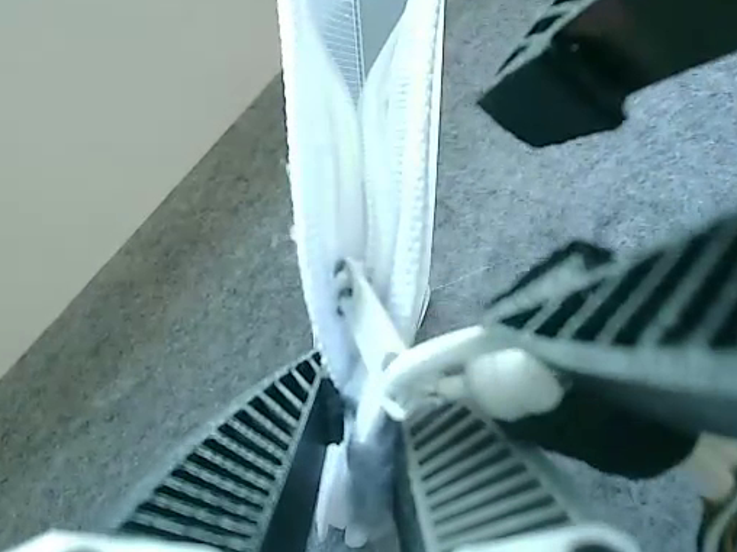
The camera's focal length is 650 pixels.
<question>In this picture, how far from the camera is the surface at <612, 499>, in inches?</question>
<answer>8.9 inches</answer>
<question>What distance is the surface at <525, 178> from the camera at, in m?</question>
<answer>0.338 metres</answer>
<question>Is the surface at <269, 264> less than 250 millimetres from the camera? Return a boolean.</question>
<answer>false</answer>
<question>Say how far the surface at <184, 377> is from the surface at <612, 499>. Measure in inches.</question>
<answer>8.9 inches</answer>
